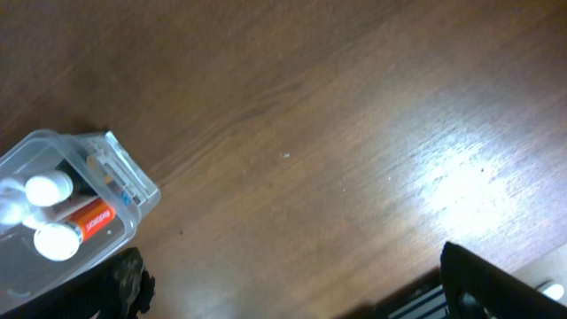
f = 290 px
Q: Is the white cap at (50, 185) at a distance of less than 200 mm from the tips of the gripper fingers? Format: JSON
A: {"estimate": false}
